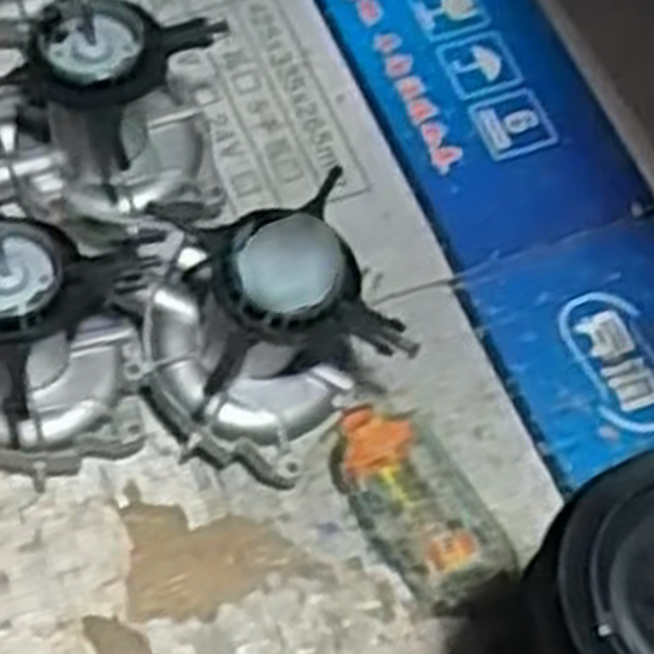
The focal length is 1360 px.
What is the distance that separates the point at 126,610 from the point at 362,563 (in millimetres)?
113

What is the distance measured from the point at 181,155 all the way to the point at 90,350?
0.124 m

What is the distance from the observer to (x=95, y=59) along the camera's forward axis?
0.648 m

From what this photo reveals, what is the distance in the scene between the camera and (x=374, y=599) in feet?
2.051

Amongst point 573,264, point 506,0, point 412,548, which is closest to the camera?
point 412,548

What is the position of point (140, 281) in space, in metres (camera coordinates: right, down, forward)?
(-0.090, -0.022, 0.652)

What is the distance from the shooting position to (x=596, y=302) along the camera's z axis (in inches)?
28.25

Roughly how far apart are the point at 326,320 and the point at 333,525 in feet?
0.364

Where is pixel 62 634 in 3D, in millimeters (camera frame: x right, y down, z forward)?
(-120, 140, 603)

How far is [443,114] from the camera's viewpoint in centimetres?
76.7

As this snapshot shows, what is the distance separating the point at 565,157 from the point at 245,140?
0.174 meters

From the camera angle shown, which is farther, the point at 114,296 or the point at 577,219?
the point at 577,219

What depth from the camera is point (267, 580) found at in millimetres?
627

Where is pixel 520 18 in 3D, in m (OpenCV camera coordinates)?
(0.109, -0.175, 0.805)

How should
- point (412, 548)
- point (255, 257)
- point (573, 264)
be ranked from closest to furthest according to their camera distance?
point (255, 257) → point (412, 548) → point (573, 264)

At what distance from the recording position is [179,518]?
638mm

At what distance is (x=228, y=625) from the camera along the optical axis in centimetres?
61.3

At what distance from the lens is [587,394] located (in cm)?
69.1

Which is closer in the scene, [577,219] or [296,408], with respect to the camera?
[296,408]

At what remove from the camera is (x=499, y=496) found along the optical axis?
65.5 cm

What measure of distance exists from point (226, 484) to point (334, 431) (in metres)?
0.060

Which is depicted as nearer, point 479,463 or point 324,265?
point 324,265

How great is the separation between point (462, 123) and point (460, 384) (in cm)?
15.9
